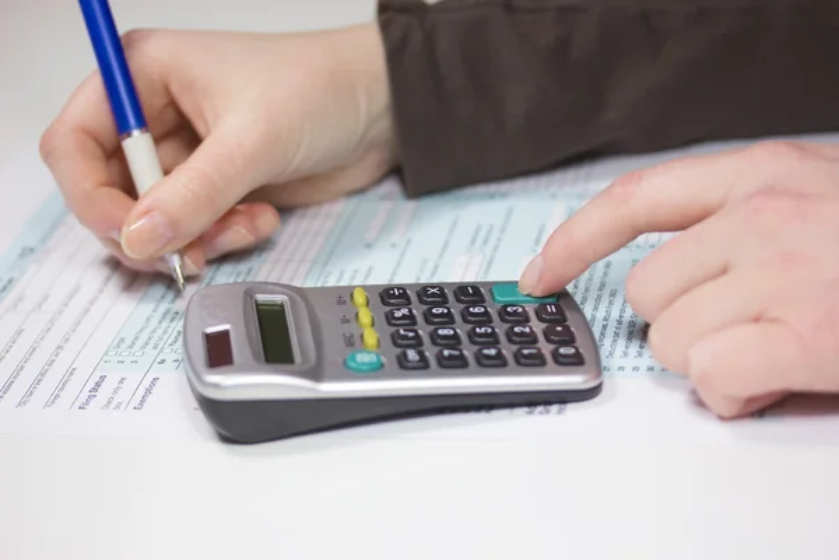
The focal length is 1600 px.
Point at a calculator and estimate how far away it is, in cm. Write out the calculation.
Location: (381, 353)
Opposite edges: (188, 361), (594, 345)
Span in pixels = sqrt((594 - 188)^2 + (361 - 345)^2) = 406 px
Physical span ≈ 11.5 cm
Distance from the camera = focal length * physical span / span in pixels = 1600 * 11.5 / 406 = 45.3 cm
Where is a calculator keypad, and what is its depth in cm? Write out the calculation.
Location: (469, 328)
Opposite edges: (357, 317), (575, 339)
Span in pixels = sqrt((575 - 357)^2 + (339 - 317)^2) = 219 px
Physical span ≈ 6.3 cm
Distance from the camera = focal length * physical span / span in pixels = 1600 * 6.3 / 219 = 46.0 cm
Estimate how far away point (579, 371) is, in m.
0.449
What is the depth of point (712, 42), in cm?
57.8
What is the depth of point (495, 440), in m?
0.443
